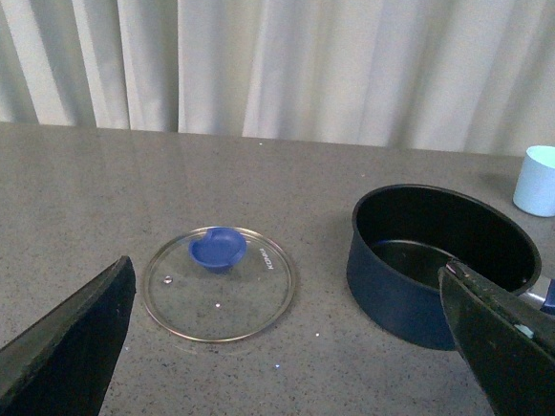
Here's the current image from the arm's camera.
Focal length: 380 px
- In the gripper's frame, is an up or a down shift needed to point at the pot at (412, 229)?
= down
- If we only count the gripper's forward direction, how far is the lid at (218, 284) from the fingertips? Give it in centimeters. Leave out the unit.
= 23.5
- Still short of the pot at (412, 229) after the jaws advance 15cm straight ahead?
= Yep.
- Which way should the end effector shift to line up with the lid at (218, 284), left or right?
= left
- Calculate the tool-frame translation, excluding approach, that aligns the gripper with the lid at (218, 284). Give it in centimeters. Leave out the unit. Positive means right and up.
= -4.2, -22.8
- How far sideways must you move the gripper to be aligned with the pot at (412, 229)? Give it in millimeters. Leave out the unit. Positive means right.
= 193
